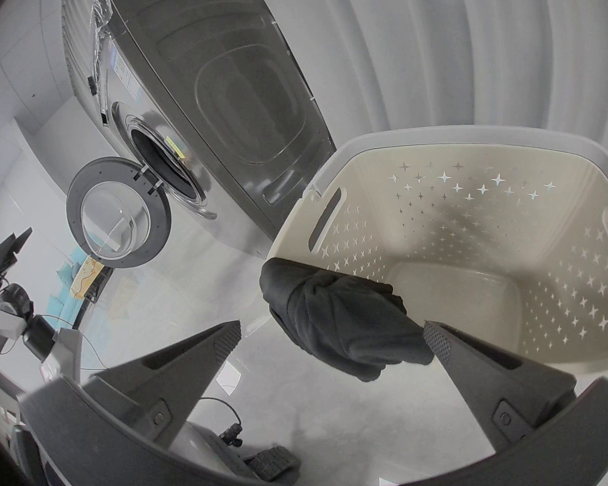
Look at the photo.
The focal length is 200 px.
Work out which of the basket at 477,134 and the dark garment at 342,319 is closer to the camera. Answer: the dark garment
How long would a straight line from the basket at 477,134 to the dark garment at 342,319 be? Answer: approx. 27.1 centimeters
Which is the closer of the two, the point at 314,302 or the point at 358,46? Answer: the point at 314,302
